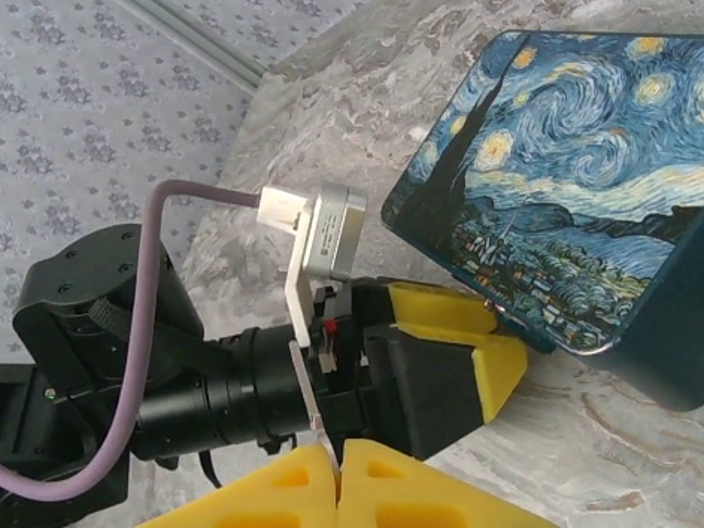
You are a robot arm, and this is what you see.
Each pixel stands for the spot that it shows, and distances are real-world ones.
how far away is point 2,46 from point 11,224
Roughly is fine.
Somewhere around 24 cm.
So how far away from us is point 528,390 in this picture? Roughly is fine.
The camera is 30 cm from point 528,390.
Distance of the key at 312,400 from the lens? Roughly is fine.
I'd estimate 27 cm.
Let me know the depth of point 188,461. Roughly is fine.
Close to 55 cm.
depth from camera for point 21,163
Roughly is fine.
It's 75 cm away.
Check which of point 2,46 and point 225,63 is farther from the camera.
Point 225,63 is farther.
